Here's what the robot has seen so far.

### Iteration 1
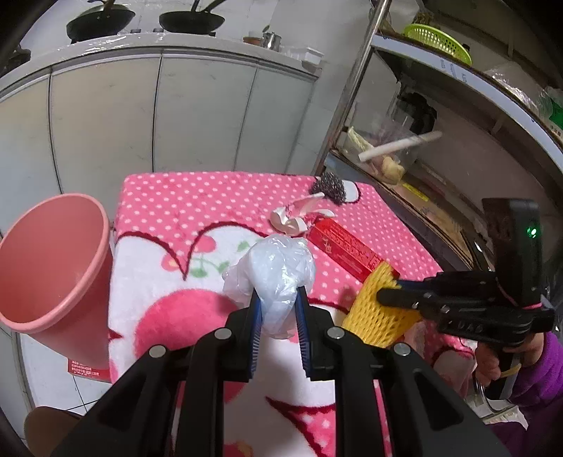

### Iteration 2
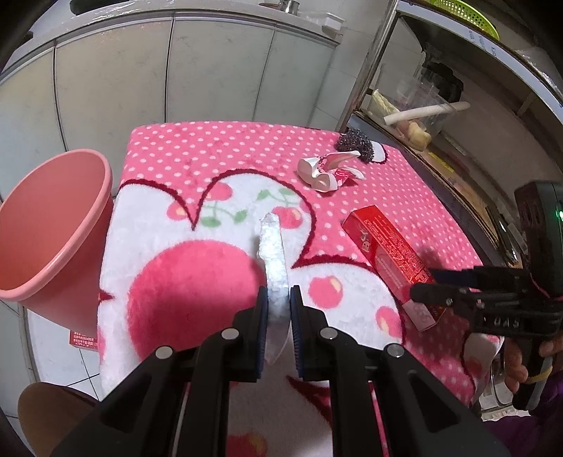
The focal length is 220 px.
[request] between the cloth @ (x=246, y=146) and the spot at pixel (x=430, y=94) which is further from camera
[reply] the spot at pixel (x=430, y=94)
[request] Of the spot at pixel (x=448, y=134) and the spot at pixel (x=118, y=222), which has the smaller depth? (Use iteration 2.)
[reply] the spot at pixel (x=118, y=222)
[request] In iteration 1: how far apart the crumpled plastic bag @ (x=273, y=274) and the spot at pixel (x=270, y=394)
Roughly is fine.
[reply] 11 cm
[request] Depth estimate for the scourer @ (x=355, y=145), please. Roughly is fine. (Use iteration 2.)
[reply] 32 cm
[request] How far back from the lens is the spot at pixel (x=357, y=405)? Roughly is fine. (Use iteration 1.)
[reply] 4 cm
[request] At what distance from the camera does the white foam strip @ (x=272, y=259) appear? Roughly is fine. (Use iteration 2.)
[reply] 13 cm
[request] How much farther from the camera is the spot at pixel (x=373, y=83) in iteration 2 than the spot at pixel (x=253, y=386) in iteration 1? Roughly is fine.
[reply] 27 cm
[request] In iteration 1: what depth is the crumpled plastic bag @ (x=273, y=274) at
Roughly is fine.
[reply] 11 cm
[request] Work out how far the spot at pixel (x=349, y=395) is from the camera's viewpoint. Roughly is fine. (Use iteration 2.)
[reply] 5 cm
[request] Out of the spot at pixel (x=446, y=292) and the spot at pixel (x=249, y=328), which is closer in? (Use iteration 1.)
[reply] the spot at pixel (x=249, y=328)
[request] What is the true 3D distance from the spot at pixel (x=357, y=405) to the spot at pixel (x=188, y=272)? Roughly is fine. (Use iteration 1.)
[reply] 20 cm
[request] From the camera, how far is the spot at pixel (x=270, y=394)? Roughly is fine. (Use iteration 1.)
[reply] 14 cm
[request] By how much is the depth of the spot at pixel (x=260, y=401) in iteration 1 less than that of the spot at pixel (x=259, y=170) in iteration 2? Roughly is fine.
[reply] 11 cm
